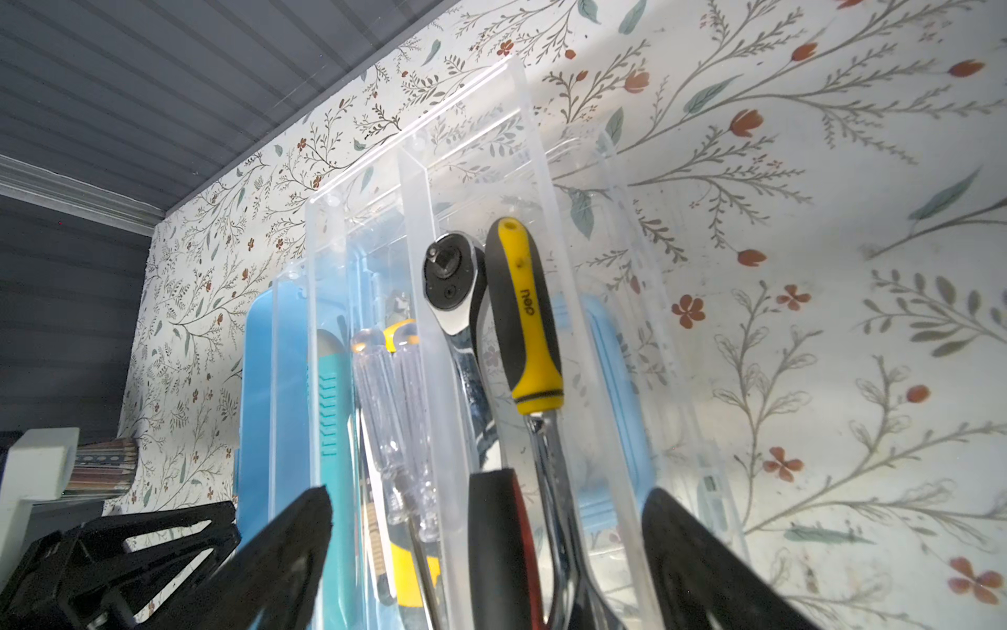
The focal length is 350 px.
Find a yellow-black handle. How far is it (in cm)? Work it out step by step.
Pixel: (515, 276)
Endpoints: (504, 217), (541, 411)
Size in the image = √((541 − 504)² + (411 − 217)²) = 197 px
Real size ≈ 6.3 cm
Distance = focal length × real size / size in the image = 350 × 6.3 / 197 = 11.2 cm
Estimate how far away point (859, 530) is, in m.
0.150
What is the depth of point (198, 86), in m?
0.479
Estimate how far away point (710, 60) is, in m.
0.215
